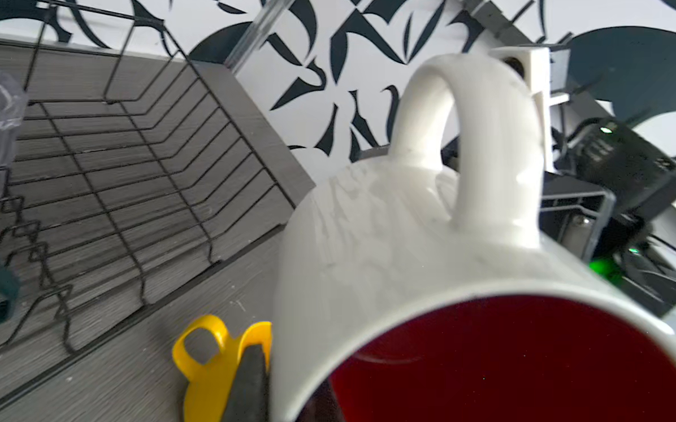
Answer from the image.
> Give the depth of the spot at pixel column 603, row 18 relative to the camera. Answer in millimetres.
658 mm
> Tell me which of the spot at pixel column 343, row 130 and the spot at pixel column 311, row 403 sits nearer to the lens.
the spot at pixel column 311, row 403
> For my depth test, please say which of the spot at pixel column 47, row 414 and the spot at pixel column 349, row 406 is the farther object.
the spot at pixel column 47, row 414
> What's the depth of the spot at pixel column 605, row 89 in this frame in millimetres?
681 mm
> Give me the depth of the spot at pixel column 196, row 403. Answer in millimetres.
342 mm
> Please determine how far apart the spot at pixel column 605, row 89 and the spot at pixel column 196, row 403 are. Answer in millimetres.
741 mm
